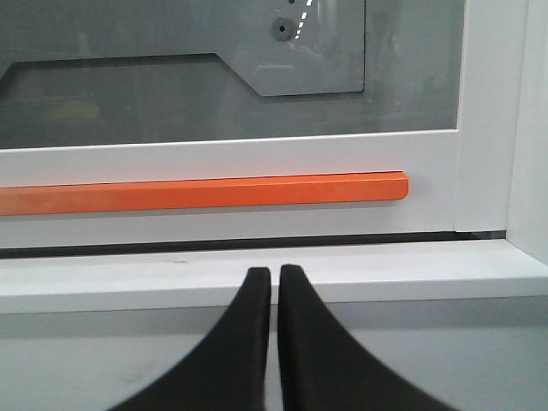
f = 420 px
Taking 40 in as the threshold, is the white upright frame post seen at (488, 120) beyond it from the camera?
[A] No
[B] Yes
A
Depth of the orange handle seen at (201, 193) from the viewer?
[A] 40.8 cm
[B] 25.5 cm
A
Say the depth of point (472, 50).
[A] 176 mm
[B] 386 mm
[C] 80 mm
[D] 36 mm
B
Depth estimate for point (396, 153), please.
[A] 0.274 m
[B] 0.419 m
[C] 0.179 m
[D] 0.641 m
B
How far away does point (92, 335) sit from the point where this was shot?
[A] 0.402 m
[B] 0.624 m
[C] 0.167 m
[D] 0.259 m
A
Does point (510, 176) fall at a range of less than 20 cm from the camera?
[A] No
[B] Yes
A
